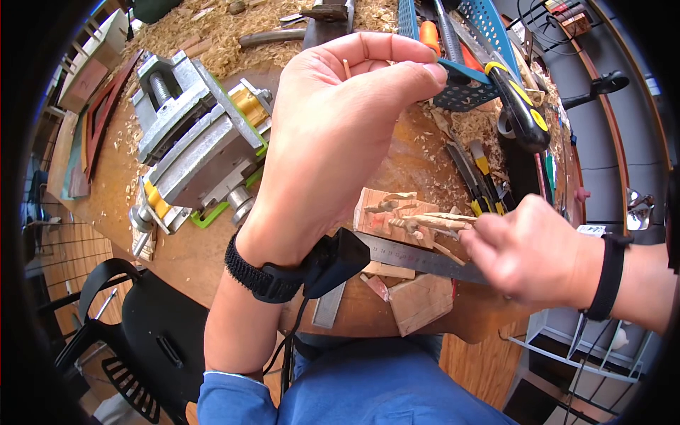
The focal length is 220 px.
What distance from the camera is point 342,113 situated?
0.232 ft

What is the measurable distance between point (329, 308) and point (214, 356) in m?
0.154

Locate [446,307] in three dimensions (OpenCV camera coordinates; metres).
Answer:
(0.140, 0.131, 0.283)

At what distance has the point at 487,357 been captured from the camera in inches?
52.78

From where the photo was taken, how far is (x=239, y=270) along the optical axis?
0.116 metres

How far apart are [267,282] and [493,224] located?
164mm

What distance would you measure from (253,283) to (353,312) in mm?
176

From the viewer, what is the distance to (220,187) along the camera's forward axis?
6.28 inches

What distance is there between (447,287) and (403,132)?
22.6 cm

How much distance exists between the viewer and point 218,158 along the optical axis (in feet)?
0.521

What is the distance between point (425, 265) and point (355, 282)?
96 mm

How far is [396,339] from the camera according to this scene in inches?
15.95

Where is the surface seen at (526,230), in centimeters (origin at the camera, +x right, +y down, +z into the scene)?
(11.5, 0.7, 10.9)

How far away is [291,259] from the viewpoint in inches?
4.82

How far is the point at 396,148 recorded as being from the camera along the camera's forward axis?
0.271 meters

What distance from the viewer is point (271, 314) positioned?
0.610ft

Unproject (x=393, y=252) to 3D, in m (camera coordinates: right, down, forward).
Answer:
(0.051, 0.041, 0.263)
